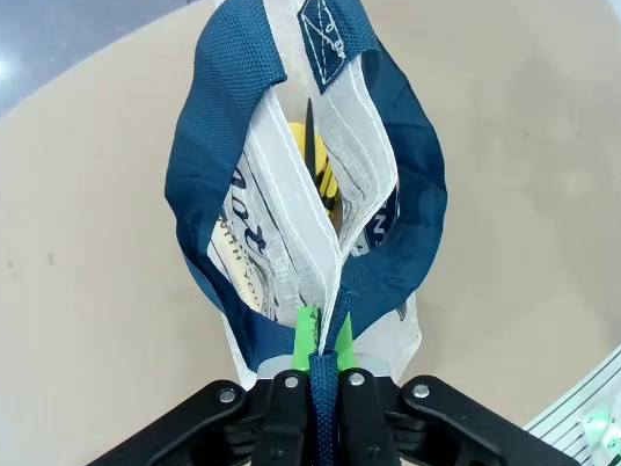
Input: Estimate depth: the spot at pixel x=537, y=117. Measure in cm. No need to be exact. Tell me briefly.
Output: Around 42 centimetres.
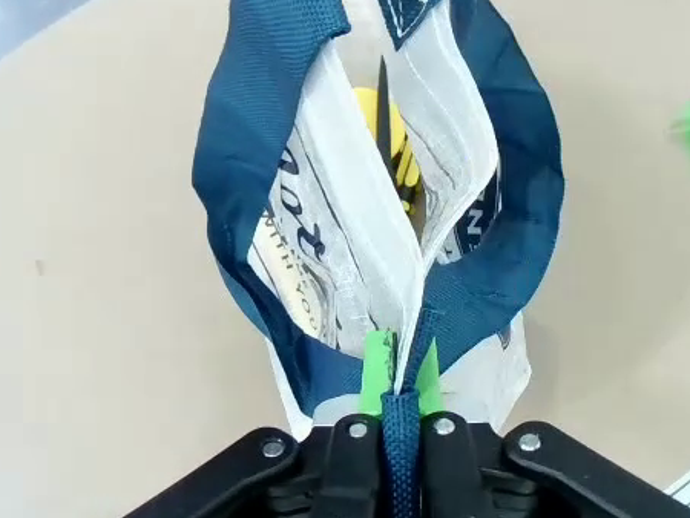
Input: Estimate depth: the spot at pixel x=650, y=508. Measure in cm. No need to be exact. Tell me briefly.
Output: Around 8 centimetres.
